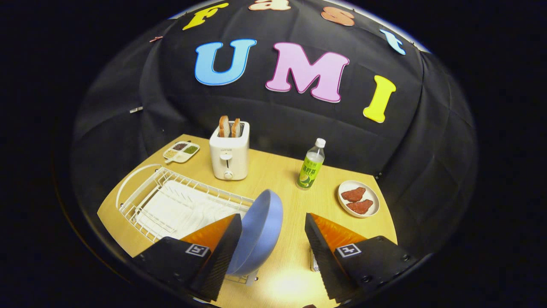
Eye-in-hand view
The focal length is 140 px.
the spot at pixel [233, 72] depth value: 48 cm.
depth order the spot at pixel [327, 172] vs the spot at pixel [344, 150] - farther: The spot at pixel [344, 150].
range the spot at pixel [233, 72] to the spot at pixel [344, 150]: 72 cm.
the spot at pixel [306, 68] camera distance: 46 cm.
